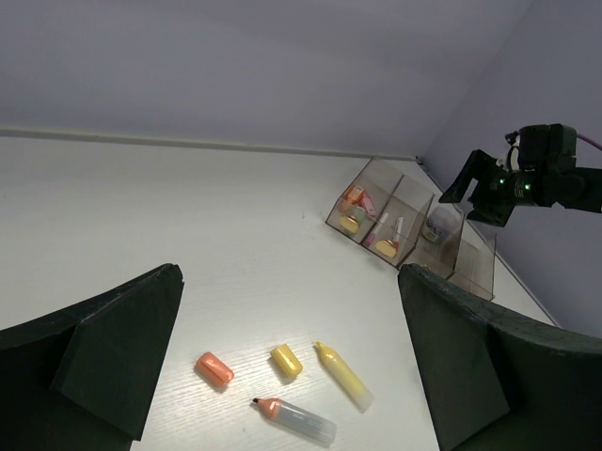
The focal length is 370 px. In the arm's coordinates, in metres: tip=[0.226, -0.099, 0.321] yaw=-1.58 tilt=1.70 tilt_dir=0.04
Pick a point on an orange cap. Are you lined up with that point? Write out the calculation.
Orange cap: pixel (218, 375)
Going straight down, the gripper lands: below the image
Gap right in the image ≈ 0.015 m
Gap up in the image ≈ 0.091 m
Image right, in the arm's axes = (cos(yaw), sin(yaw)) = (cos(-1.58), sin(-1.58)) = (-0.009, -1.000)
Image up, in the arm's axes = (-sin(yaw), cos(yaw)) = (1.000, -0.009)
Move = gap right × image right + gap up × image up = 0.015 × (-0.009, -1.000) + 0.091 × (1.000, -0.009) = (0.091, -0.016) m
Target = tip + move = (0.226, -0.099) + (0.091, -0.016) = (0.317, -0.115) m
Distance to move = √(0.091² + (-0.016)²) = 0.092 m
Lined up (within 0.02 m)? 0.092 ≥ 0.02, so no
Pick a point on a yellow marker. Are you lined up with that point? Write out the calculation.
Yellow marker: pixel (331, 359)
Going straight down, the gripper lands: below the image
Gap right in the image ≈ 0.157 m
Gap up in the image ≈ 0.138 m
Image right, in the arm's axes = (cos(yaw), sin(yaw)) = (cos(-1.58), sin(-1.58)) = (-0.009, -1.000)
Image up, in the arm's axes = (-sin(yaw), cos(yaw)) = (1.000, -0.009)
Move = gap right × image right + gap up × image up = 0.157 × (-0.009, -1.000) + 0.138 × (1.000, -0.009) = (0.137, -0.158) m
Target = tip + move = (0.226, -0.099) + (0.137, -0.158) = (0.363, -0.257) m
Distance to move = √(0.137² + (-0.158)²) = 0.209 m
Lined up (within 0.02 m)? 0.209 ≥ 0.02, so no
